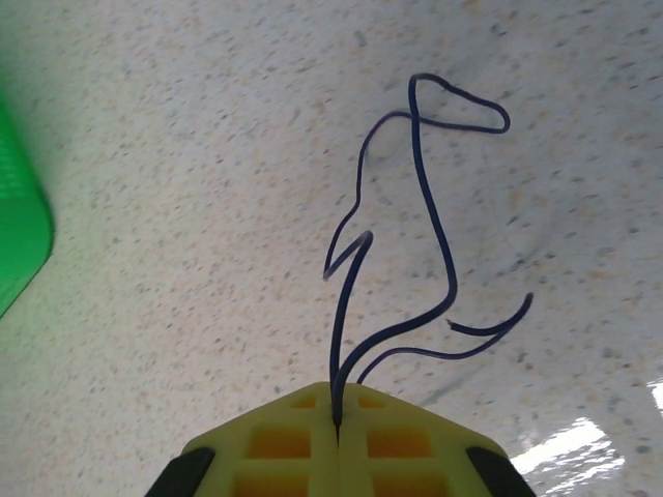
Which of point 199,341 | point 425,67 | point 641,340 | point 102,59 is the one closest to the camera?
point 641,340

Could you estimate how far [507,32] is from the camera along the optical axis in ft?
0.476

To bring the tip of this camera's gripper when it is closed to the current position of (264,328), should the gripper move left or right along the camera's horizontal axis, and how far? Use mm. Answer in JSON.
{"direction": "left", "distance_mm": 36}

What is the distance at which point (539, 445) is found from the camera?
14.9 cm

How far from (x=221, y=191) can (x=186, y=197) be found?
2.5 centimetres

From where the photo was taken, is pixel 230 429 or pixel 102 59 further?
pixel 102 59

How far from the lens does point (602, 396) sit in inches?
5.46

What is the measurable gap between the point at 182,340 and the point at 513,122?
20.1 centimetres

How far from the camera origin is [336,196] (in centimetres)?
18.2

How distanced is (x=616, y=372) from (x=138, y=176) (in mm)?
253

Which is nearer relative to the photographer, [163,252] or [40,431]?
[163,252]

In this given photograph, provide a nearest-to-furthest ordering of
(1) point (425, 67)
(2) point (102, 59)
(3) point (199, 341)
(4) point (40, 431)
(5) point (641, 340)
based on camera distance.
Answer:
(5) point (641, 340), (1) point (425, 67), (3) point (199, 341), (2) point (102, 59), (4) point (40, 431)

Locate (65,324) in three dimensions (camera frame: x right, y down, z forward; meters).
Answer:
(-0.192, 0.052, 0.289)

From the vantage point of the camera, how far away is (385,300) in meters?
0.174

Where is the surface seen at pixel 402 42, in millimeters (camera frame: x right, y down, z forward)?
(28, -85, 163)

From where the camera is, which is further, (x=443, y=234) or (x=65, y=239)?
(x=65, y=239)

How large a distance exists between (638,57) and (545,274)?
75 millimetres

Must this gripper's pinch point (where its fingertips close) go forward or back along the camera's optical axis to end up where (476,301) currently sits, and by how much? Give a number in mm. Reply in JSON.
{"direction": "forward", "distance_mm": 63}

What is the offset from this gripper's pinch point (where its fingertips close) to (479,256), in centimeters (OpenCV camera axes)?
(5.4, -3.3, 6.2)

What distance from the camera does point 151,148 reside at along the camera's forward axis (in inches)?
9.24

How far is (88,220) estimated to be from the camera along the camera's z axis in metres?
0.268

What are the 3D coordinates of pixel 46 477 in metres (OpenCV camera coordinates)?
(-0.226, 0.177, 0.316)

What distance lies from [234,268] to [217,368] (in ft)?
0.189

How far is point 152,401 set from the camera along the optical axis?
0.820ft

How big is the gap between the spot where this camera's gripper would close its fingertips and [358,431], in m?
0.025

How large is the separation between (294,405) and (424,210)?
107 mm

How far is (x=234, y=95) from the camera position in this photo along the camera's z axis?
0.670 ft
